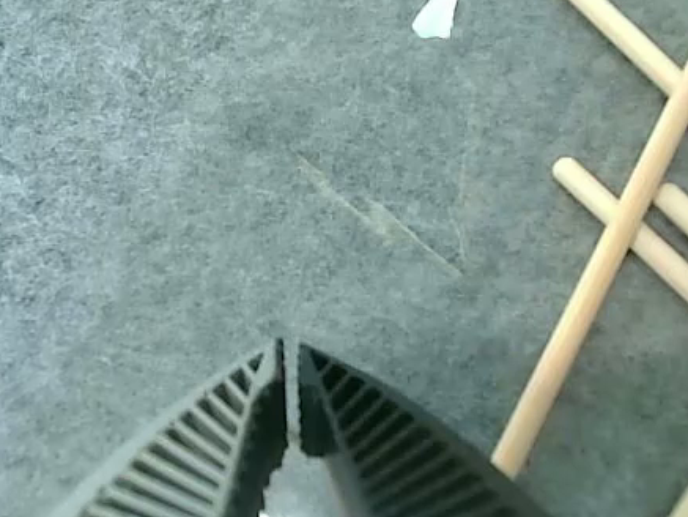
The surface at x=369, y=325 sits 14.2 cm from the camera.
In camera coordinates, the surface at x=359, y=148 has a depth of 14.6 cm.
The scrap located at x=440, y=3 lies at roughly 14.8 cm from the camera.
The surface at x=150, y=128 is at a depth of 15.1 cm.
